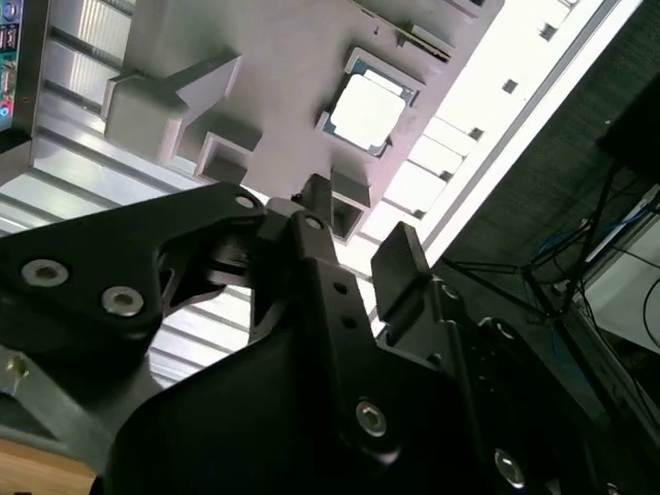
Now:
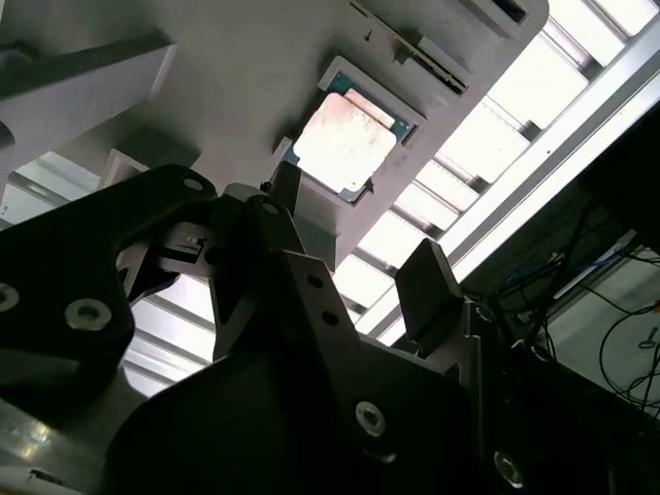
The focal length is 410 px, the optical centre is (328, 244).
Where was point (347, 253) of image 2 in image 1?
[378, 200]
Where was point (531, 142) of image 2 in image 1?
[511, 95]
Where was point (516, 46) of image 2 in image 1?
[482, 23]
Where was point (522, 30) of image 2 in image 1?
[484, 10]
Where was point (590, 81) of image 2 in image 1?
[548, 41]
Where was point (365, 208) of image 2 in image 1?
[388, 160]
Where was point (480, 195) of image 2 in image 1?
[476, 142]
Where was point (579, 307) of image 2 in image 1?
[614, 270]
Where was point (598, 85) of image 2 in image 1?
[554, 43]
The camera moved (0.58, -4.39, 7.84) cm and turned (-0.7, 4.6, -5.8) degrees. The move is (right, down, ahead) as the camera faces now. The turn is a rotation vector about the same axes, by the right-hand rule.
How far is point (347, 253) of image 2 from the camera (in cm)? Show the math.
Same point in image 1: (378, 200)
Lens distortion: small
Without the rotation = (378, 200) rotated by (0.7, -4.6, 5.8) degrees = (349, 199)
Shift in y = 199 - 253 = -54 px
Pixels from centre = 199 - 244 = -45 px
Depth = (focal length * move down - pixels from centre * move ahead) / shift = (410 * (-4.39) - (-45) * 7.84) / (-54) = (-1799.9 - (-352.8)) / (-54) = -1447.1 / (-54) = 26.8 cm
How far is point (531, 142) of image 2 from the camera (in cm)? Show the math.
Same point in image 1: (511, 95)
Lens distortion: small
Without the rotation = (511, 95) rotated by (0.7, -4.6, 5.8) degrees = (487, 111)
Shift in x = 487 - 531 = -44 px
Pixels from centre = 487 - 328 = 159 px
Depth = (focal length * move right - pixels from centre * move ahead) / shift = (410 * 0.58 - 159 * 7.84) / (-44) = (237.8 - 1246.56) / (-44) = -1008.76 / (-44) = 22.9 cm
